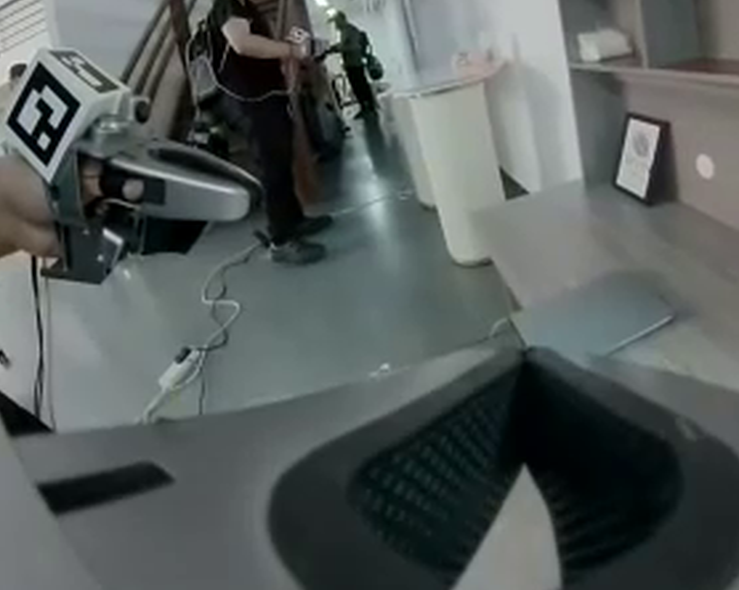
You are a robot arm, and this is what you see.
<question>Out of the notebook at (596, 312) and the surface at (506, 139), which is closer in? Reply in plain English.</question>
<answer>It looks like the notebook at (596, 312) is nearer.</answer>
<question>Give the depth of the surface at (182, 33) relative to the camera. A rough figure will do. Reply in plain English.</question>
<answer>Depth: 4.1 m.</answer>
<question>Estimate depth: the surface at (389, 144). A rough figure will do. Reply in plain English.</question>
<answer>Estimated at 3.8 m.</answer>
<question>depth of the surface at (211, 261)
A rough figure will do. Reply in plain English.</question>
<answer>The camera is 2.6 m from the surface at (211, 261).</answer>
